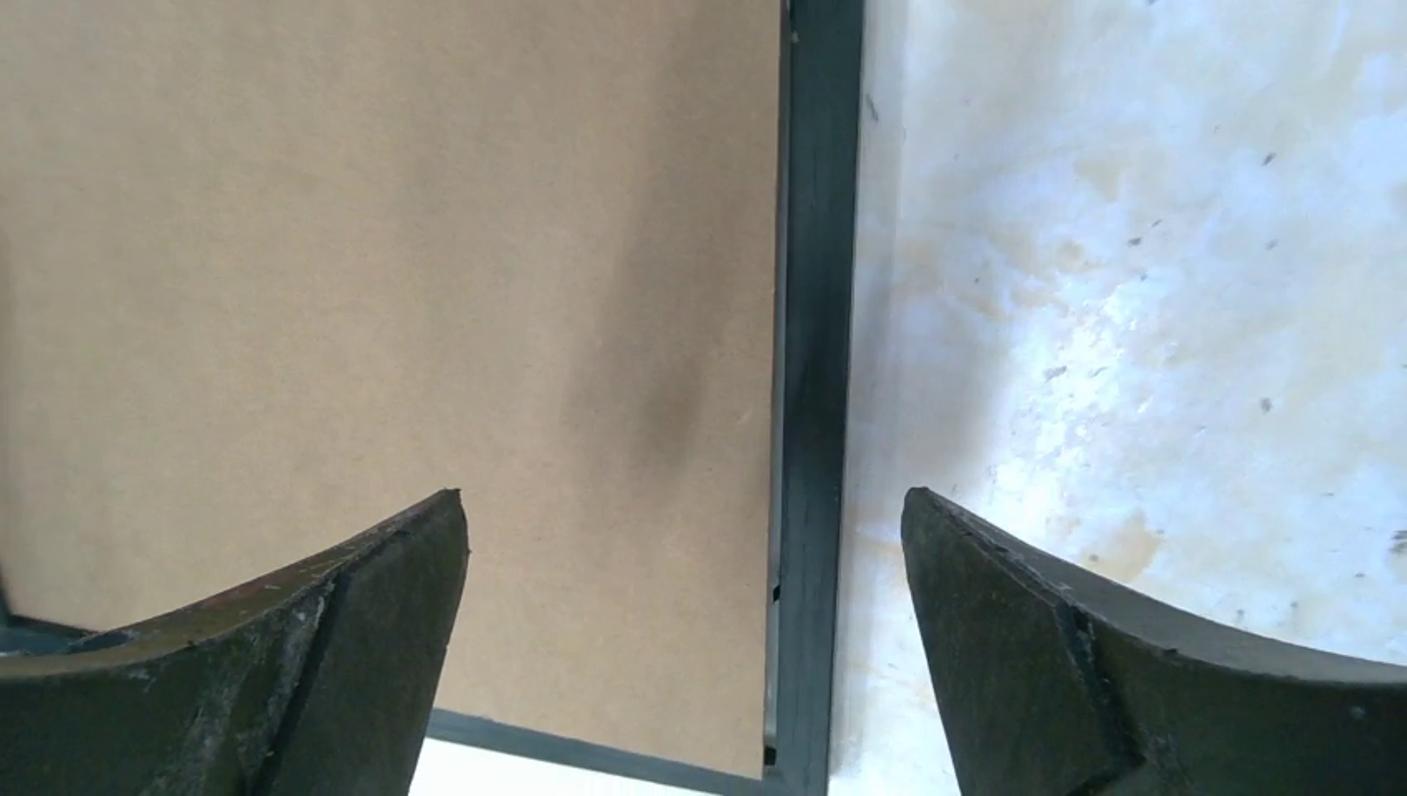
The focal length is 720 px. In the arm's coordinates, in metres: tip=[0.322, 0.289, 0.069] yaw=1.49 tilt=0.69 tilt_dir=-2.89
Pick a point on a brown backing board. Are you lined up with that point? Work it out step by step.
Brown backing board: at (389, 219)
Going straight down, the gripper lands at: (728, 448)
Offset right in the picture ≈ -0.096 m
Offset up in the picture ≈ 0.057 m
Picture right, in the arm's axes = (cos(yaw), sin(yaw)) = (cos(1.49), sin(1.49)) = (0.081, 0.997)
Picture up, in the arm's axes = (-sin(yaw), cos(yaw)) = (-0.997, 0.081)
Move = offset right × picture right + offset up × picture up = -0.096 × (0.081, 0.997) + 0.057 × (-0.997, 0.081) = (-0.065, -0.091) m
New position = tip + move = (0.322, 0.289) + (-0.065, -0.091) = (0.257, 0.198) m
Length of the move = √((-0.065)² + (-0.091)²) = 0.112 m
Lined up (within 0.02 m)? 0.112 ≥ 0.02, so no
